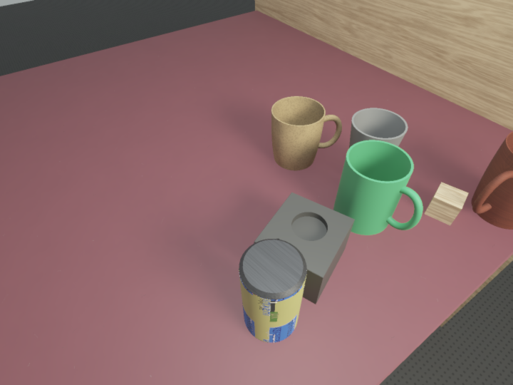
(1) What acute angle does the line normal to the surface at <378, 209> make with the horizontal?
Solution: 0 degrees
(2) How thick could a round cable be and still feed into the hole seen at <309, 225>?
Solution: 4.6cm
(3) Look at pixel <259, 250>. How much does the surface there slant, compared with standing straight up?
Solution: 90 degrees
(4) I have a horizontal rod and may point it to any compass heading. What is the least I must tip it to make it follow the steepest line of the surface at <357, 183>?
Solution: 90 degrees
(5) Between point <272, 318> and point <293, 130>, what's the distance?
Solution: 29.4cm
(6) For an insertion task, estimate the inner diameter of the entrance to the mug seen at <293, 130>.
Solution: 8.5cm
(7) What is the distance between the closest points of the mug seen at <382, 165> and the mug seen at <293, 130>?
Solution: 7.9cm
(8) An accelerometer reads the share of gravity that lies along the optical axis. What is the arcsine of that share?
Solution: 47 degrees
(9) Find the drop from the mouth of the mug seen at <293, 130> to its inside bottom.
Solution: 9.5cm
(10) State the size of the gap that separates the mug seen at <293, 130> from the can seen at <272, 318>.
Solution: 22.8cm
